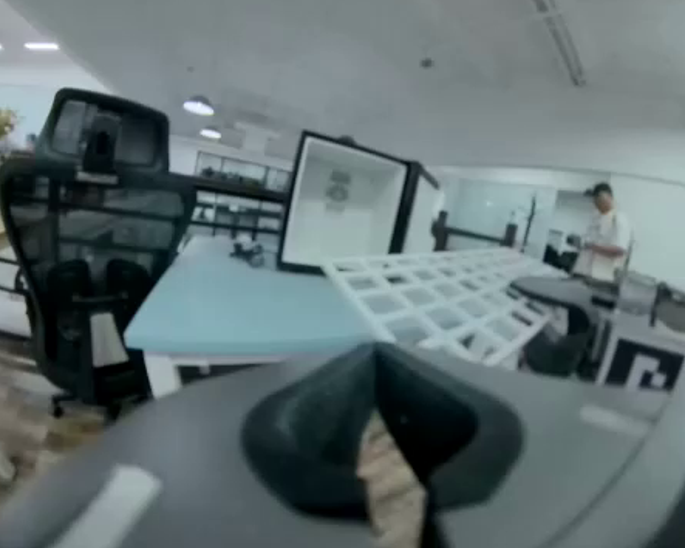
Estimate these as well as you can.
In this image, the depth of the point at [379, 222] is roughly 928 millimeters.
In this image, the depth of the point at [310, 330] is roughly 509 millimeters.
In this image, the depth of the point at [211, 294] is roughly 549 millimeters.
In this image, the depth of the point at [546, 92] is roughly 1662 millimeters.
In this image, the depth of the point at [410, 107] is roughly 3038 millimeters.
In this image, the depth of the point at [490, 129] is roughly 2330 millimeters.
